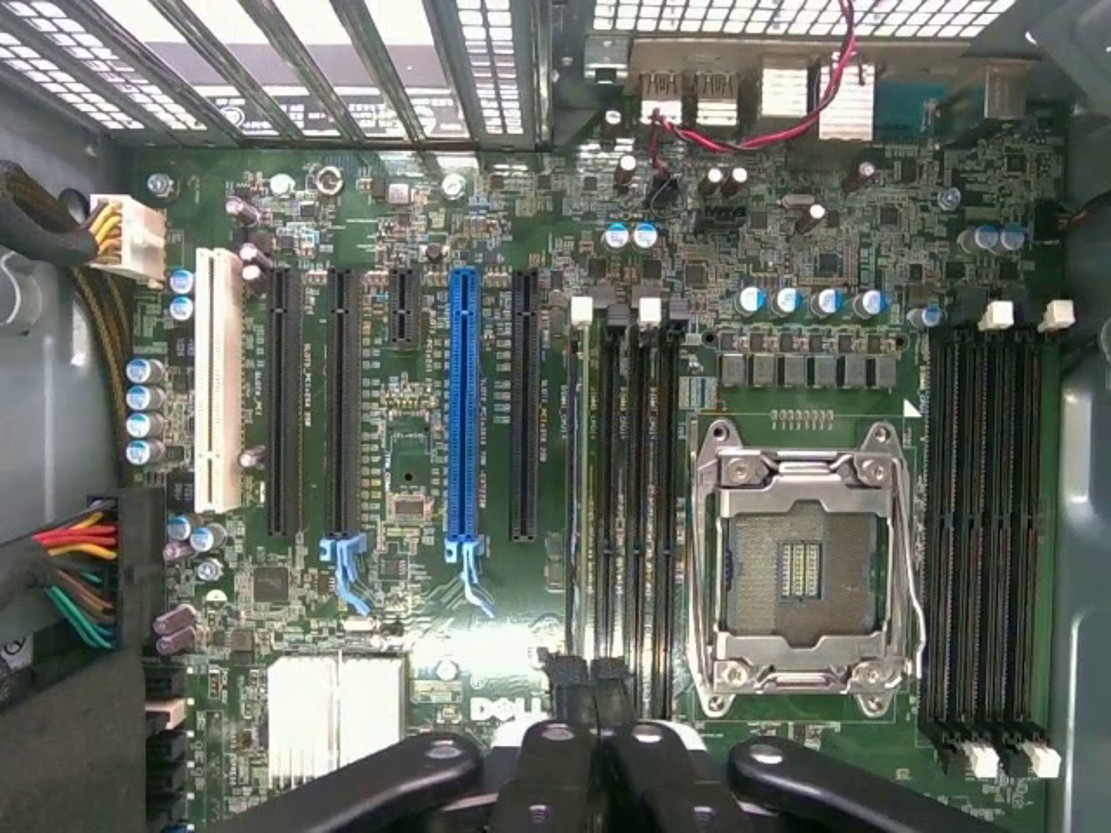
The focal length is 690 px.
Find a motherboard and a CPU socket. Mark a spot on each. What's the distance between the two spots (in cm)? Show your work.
Motherboard: at (691, 417), depth: about 23.5 cm
CPU socket: at (801, 589), depth: about 23.5 cm
Gap in the image plane: about 7.0 cm
Depth gap = 23.5 - 23.5 = 0.0 cm
Distance = sqrt(gap in the image plane^2 + depth gap^2) = sqrt(7.0^2 + 0.0^2) = 7.0 cm
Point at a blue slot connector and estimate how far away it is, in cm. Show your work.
Pixel: (464, 545)
Edge pixels: (456, 268), (469, 601)
Span in the image = sqrt((469 - 456)^2 + (601 - 268)^2) = 333 px
Actual span: about 10.8 cm
Distance from the camera = focal length * actual span / span in the image = 690 * 10.8 / 333 = 22.4 cm
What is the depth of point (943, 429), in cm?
23.3
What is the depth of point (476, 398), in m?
0.231
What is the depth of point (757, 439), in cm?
23.6
